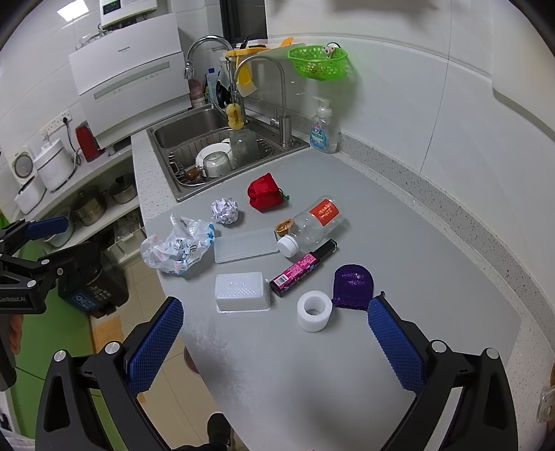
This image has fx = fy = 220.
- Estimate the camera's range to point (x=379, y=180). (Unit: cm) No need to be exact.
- About 49 cm.
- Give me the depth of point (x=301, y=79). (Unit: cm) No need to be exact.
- About 57 cm.
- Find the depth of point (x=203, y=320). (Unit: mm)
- About 290 mm.
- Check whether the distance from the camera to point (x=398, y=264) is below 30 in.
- Yes.
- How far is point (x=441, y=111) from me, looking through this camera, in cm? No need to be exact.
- About 30 cm.
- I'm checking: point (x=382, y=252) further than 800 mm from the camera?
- No.
